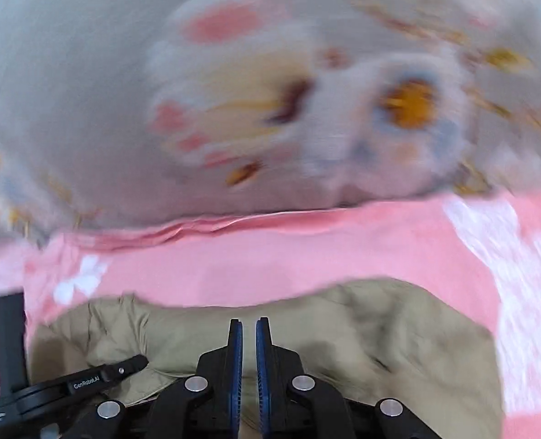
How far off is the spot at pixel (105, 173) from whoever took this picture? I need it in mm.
314

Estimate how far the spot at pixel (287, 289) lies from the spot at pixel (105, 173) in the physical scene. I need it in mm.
266

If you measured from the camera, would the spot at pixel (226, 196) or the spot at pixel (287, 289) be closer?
spot at pixel (287, 289)

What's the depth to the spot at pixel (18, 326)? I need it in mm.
138

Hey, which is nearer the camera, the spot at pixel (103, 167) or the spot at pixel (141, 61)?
spot at pixel (141, 61)

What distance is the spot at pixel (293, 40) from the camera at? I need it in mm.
205

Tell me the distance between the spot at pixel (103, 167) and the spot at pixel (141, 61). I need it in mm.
154

